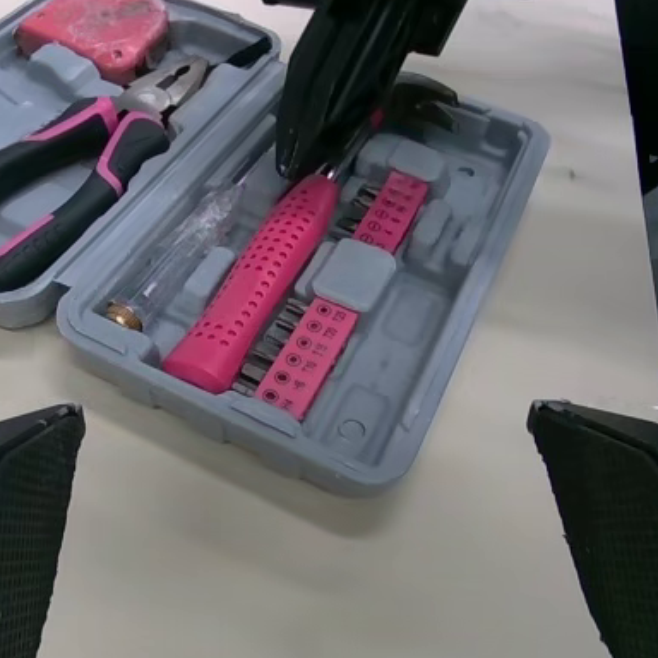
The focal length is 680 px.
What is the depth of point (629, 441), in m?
0.08
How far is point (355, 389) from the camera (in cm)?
21.2
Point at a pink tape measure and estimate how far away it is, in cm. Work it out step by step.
Location: (95, 17)
Edge pixels: (40, 7), (160, 45)
Apparent span = √((160 − 40)² + (45 − 7)²) = 126 px
Actual span ≈ 5.8 cm
Depth = focal length × actual span ÷ apparent span = 680 × 5.8 ÷ 126 = 31.3 cm
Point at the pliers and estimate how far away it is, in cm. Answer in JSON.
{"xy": [81, 137], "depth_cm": 26.5}
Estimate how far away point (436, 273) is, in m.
0.24
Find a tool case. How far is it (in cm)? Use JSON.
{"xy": [446, 299], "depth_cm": 23.7}
